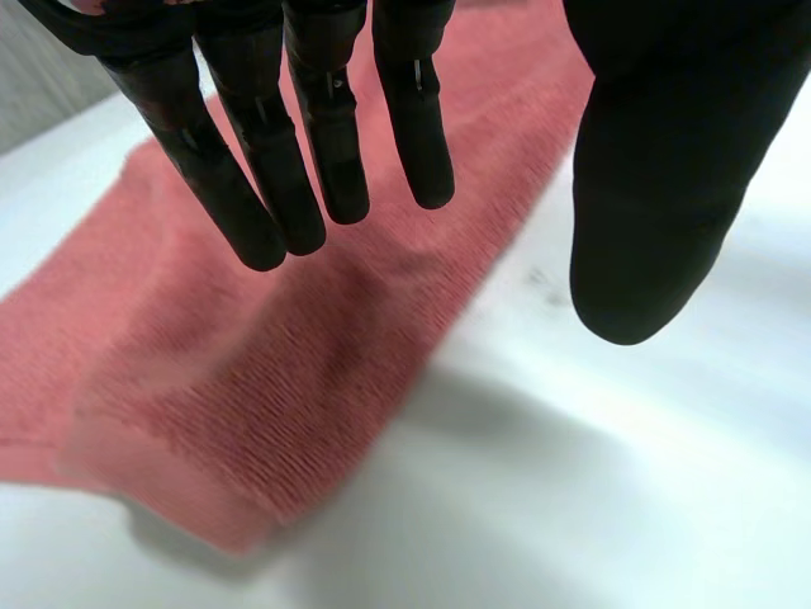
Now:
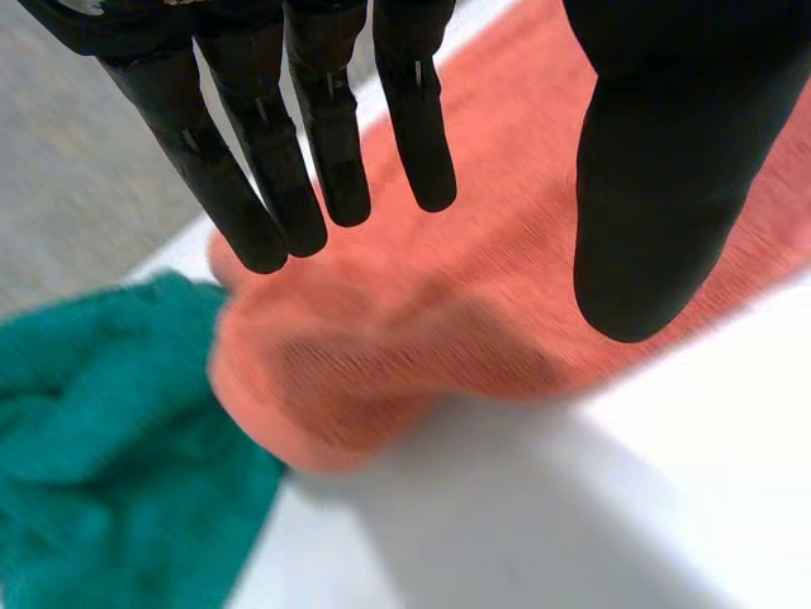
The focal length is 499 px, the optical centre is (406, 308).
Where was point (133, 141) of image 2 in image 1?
out of view
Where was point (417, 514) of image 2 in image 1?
out of view
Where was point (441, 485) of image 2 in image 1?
out of view
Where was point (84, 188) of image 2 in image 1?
out of view
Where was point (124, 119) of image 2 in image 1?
out of view
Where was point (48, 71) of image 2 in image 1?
out of view
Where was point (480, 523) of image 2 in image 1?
out of view
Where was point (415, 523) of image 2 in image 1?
out of view
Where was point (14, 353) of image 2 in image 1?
out of view
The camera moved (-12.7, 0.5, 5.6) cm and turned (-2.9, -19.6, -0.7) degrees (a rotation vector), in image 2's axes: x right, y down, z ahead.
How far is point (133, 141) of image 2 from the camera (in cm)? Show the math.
In image 1: out of view, so can't triangulate
Estimated depth ≈ 54.4 cm
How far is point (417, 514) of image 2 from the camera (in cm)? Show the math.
In image 1: out of view, so can't triangulate
Estimated depth ≈ 18.2 cm
